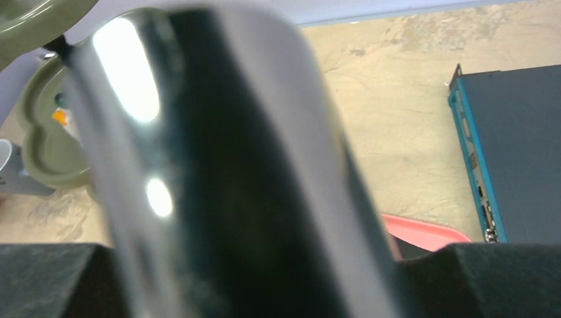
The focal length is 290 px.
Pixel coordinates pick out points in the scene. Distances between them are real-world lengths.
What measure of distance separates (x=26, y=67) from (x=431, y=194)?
876 millimetres

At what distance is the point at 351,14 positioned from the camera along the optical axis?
19.45 inches

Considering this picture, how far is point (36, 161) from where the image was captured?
294 mm

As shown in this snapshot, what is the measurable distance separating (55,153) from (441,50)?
0.50 meters

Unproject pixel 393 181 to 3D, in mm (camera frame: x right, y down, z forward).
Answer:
(129, 21, 343)

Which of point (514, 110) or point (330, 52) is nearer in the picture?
point (514, 110)

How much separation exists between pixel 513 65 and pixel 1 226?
0.79m

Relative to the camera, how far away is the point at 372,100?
1.308ft

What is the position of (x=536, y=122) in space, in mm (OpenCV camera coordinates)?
(256, -42, 290)

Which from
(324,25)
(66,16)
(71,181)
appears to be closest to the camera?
(66,16)

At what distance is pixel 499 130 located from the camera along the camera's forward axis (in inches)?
11.65

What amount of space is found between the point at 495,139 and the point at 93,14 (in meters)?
0.70

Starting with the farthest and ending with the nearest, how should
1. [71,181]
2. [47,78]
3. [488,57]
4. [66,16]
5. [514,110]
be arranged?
[488,57], [47,78], [514,110], [71,181], [66,16]

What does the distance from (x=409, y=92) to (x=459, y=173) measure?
12.9cm

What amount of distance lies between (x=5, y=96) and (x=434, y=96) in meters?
0.85

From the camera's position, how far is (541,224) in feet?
0.83

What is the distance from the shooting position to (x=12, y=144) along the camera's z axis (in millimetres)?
405

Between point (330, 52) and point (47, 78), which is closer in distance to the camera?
point (47, 78)

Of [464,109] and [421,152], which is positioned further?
[421,152]

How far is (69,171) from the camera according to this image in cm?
28.6

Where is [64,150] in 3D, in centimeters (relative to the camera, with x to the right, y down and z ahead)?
(-23.6, -1.4, 30.3)

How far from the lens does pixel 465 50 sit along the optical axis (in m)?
0.40

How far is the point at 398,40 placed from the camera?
1.427 ft
